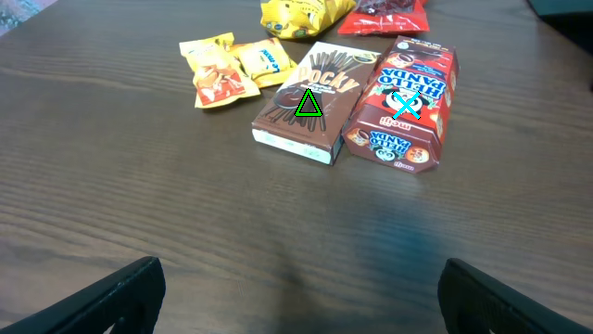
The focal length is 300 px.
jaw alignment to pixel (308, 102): Right: 0.9 cm, then up: 0.3 cm.
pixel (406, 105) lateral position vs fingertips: Right: 8.9 cm.
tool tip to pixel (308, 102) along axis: 20.5 cm.
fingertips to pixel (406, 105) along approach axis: 17.5 cm.
